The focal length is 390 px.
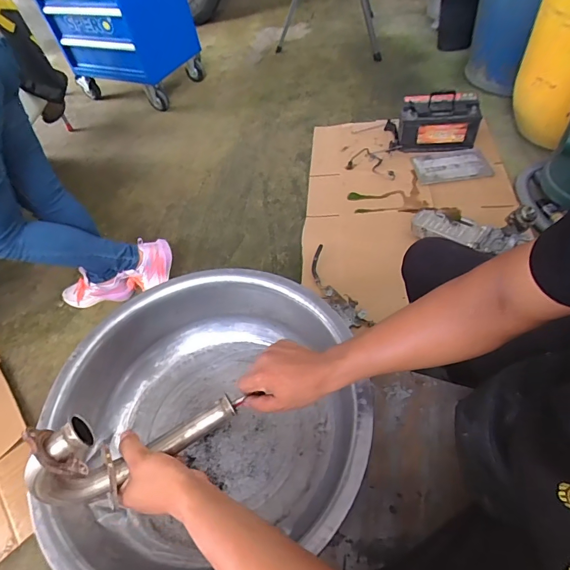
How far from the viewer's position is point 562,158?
1.198 meters

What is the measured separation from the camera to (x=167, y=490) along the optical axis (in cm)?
42.8

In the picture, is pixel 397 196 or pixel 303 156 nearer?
pixel 397 196

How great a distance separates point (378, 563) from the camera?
554 mm

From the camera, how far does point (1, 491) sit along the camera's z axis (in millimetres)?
1050

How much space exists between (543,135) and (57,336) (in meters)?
2.008

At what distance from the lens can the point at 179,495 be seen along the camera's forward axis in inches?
16.61

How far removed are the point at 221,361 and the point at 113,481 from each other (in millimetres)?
346

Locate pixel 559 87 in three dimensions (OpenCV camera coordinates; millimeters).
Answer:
(964, -693, 1366)

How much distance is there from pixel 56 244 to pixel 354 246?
37.04 inches

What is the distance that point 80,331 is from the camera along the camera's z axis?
137.1cm

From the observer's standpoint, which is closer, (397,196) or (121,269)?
(121,269)

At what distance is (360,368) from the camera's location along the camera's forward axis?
48.8 cm

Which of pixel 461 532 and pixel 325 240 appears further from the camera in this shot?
pixel 325 240

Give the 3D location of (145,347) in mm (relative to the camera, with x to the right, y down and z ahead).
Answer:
(-267, 119, 743)

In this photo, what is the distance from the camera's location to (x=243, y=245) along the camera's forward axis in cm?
148.8

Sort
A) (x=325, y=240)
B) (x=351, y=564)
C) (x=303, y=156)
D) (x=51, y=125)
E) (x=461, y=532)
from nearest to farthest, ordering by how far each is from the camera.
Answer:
(x=461, y=532) → (x=351, y=564) → (x=325, y=240) → (x=303, y=156) → (x=51, y=125)

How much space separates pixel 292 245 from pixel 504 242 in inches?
27.58

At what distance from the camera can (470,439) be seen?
497 mm

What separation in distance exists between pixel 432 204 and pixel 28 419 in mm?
1532

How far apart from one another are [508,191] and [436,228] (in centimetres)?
39.6

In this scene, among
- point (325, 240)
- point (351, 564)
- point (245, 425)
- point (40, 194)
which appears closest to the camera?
point (351, 564)

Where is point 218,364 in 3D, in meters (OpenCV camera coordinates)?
(-0.135, 0.160, 0.789)
